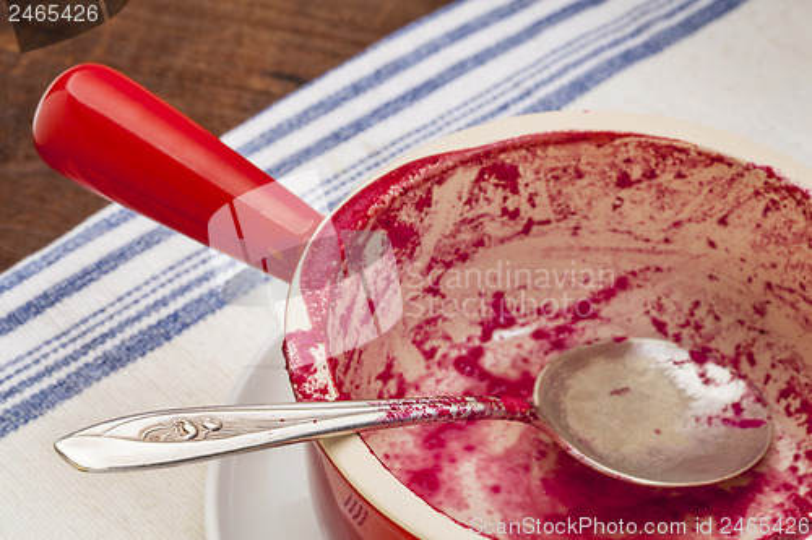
What distance separates the red plastic handle at (168,169) from the camera? No need to be exact. Tell me briefly. Answer: 13 in.
What is the true 3D distance from the ornate spoon handle at (260,427) to point (593,440)? No need to be exact. Tell me briefly. Answer: Close to 4 in.
Is the white plate or is the ornate spoon handle at (260,427) the farther one from the camera? Tell me briefly. Answer: Farther: the white plate
What's the distance to point (593,440) from the camera position? No need to be exact. Tell me briefly. Answer: The camera is 14 in from point (593,440).
what is distance of point (4,367) to the camera
No need to be exact. Tell me briefly. Answer: 16 in.
I want to know how far point (203,151) is from the camera. No need to be exact. Tell me briefly. Answer: About 13 in.
